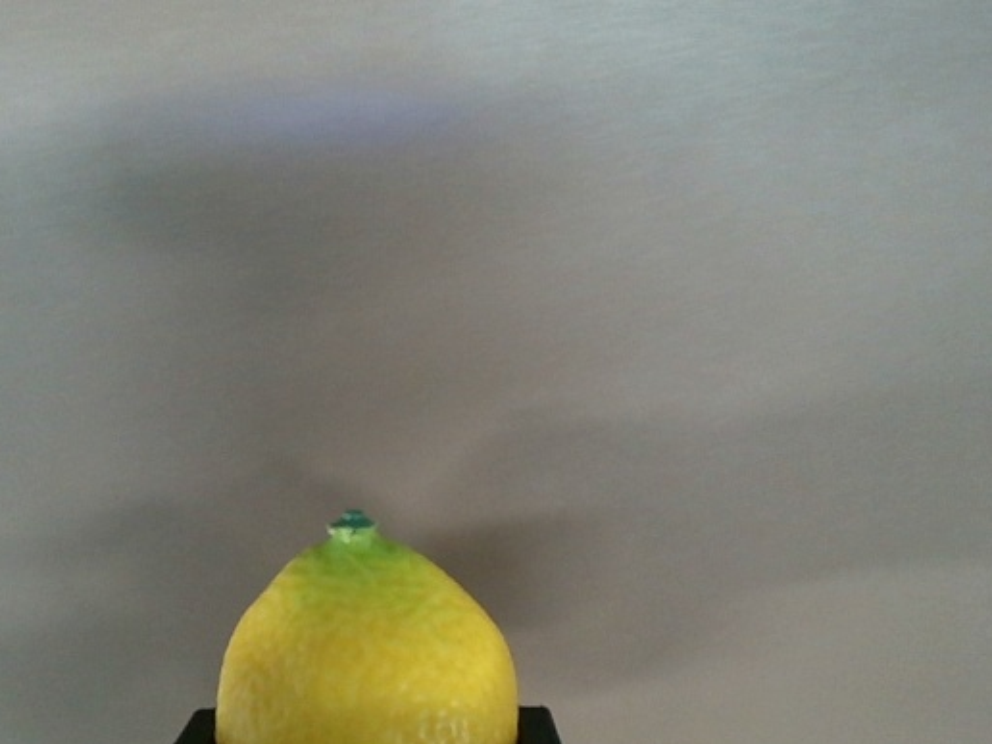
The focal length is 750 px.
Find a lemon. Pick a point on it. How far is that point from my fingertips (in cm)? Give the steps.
Where the fingertips would meet: pixel (372, 735), depth ≈ 16.4 cm
Lemon: pixel (368, 700), depth ≈ 12.7 cm
Ahead = object depth − fingertip depth = 12.7 − 16.4 = -3.7 cm
Right of the fingertips ≈ 0.2 cm
Down from the fingertips ≈ -1.9 cm
Distance = √(ahead² + right² + down²) = √((-3.7)² + 0.2² + (-1.9)²) = 4.2 cm
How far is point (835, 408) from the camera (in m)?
0.179
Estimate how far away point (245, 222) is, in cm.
16.7
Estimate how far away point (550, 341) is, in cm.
17.5
